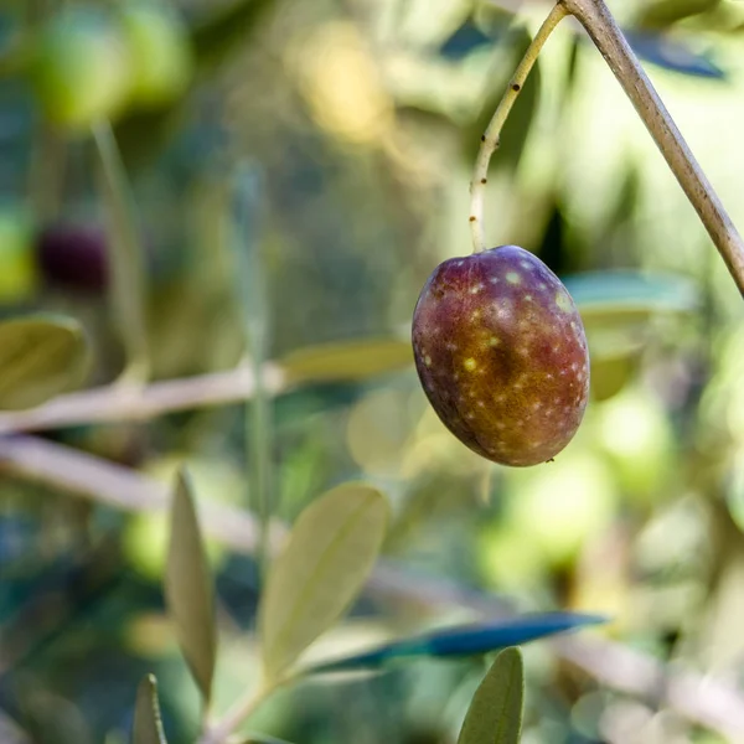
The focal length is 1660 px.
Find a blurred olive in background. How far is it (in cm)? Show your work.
Position in the image: (81, 68)
Opposite edges: (78, 130), (82, 8)
Apparent span = sqrt((82 - 78)**2 + (130 - 8)**2) = 122 px
Real span ~ 2.2 cm
Depth = focal length * real span / apparent span = 1660 * 2.2 / 122 = 29.9 cm
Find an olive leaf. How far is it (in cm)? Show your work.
Position in the image: (123, 251)
Opposite edges: (106, 122), (140, 380)
Apparent span = sqrt((140 - 106)**2 + (380 - 122)**2) = 260 px
Real span ~ 3.9 cm
Depth = focal length * real span / apparent span = 1660 * 3.9 / 260 = 24.9 cm
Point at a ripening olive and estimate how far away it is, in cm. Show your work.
Position in the image: (502, 355)
Opposite edges: (470, 256), (535, 464)
Apparent span = sqrt((535 - 470)**2 + (464 - 256)**2) = 218 px
Real span ~ 2.0 cm
Depth = focal length * real span / apparent span = 1660 * 2.0 / 218 = 15.2 cm
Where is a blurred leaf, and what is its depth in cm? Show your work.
Position in the image: (465, 640)
Opposite edges: (309, 670), (604, 618)
Apparent span = sqrt((604 - 309)**2 + (670 - 618)**2) = 300 px
Real span ~ 3.4 cm
Depth = focal length * real span / apparent span = 1660 * 3.4 / 300 = 18.8 cm
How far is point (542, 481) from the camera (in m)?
0.308
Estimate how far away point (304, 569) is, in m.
0.185
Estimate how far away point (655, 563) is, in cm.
33.7
